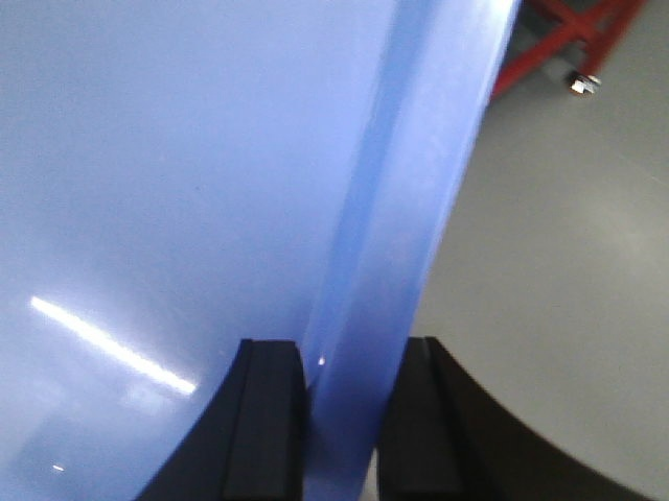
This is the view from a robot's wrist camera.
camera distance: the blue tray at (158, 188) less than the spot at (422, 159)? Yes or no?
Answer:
No.
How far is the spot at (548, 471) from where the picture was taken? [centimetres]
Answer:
About 6.7 centimetres.
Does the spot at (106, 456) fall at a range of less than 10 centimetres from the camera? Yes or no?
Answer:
No.
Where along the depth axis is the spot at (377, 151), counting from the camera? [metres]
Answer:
About 0.134 metres.
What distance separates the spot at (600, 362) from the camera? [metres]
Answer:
About 0.931 metres.
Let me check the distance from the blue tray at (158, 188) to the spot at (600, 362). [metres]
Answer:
About 0.963 metres.
